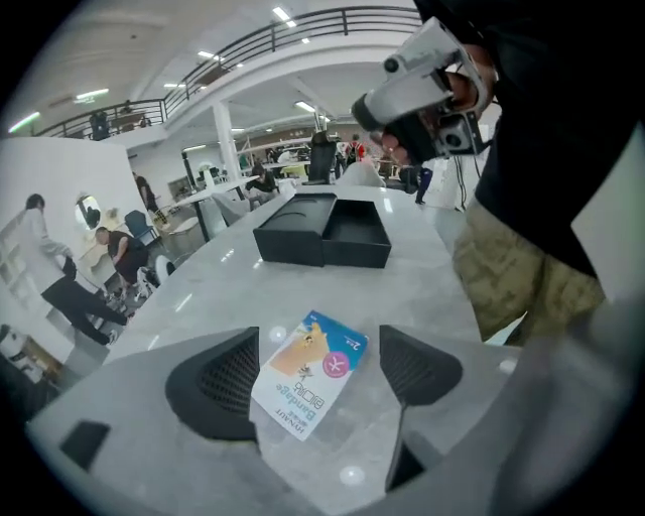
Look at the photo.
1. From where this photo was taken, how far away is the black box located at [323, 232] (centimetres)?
29 centimetres
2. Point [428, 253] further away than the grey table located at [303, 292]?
yes
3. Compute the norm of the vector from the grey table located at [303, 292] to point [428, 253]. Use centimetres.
30 centimetres
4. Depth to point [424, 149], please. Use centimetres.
11 centimetres
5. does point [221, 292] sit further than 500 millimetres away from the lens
no
